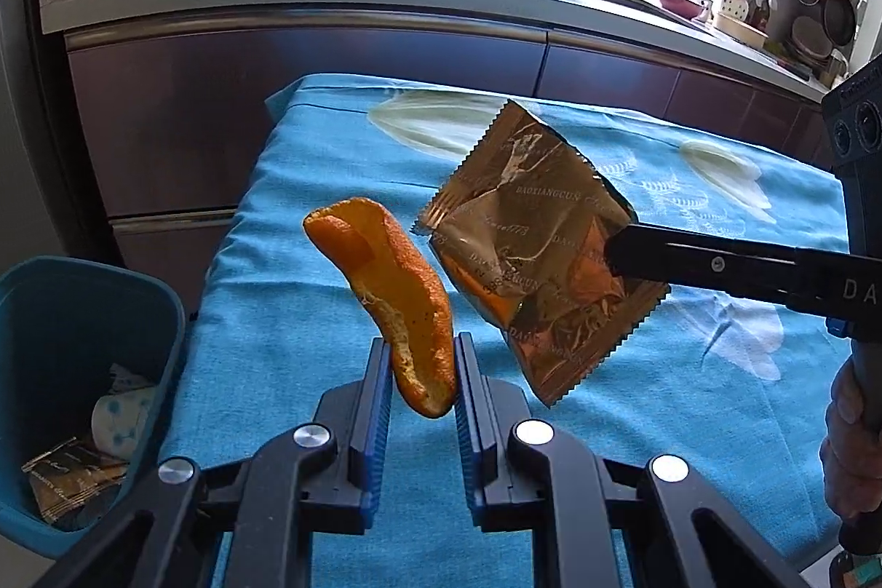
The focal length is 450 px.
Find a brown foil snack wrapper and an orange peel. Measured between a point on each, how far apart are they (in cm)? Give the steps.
Brown foil snack wrapper: at (530, 243), depth ≈ 16.9 cm
Orange peel: at (392, 288), depth ≈ 13.3 cm
Difference across the image ≈ 5.2 cm
Depth difference = 16.9 − 13.3 = 3.6 cm
Distance = √(difference across the image² + depth difference²) = √(5.2² + 3.6²) = 6.3 cm
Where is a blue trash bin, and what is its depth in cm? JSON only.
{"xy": [49, 396], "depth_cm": 26.9}
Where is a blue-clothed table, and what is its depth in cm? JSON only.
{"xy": [668, 418], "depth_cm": 18.3}
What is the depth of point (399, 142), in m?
0.333
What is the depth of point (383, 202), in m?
0.273
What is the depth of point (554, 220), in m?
0.166
